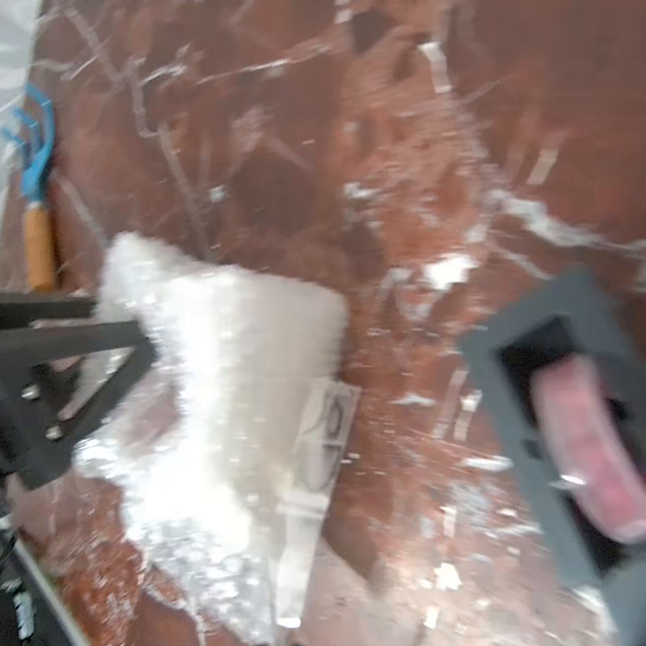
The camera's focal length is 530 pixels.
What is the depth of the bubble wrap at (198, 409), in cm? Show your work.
Actual size ≈ 12.1 cm
Edge pixels: (162, 568), (232, 267)
Apparent size = √((232 − 162)² + (568 − 267)²) = 309 px
Depth = focal length × actual size / apparent size = 530 × 12.1 / 309 = 20.8 cm
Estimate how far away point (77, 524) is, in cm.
45.3
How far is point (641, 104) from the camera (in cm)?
19.1
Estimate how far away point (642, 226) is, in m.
0.189
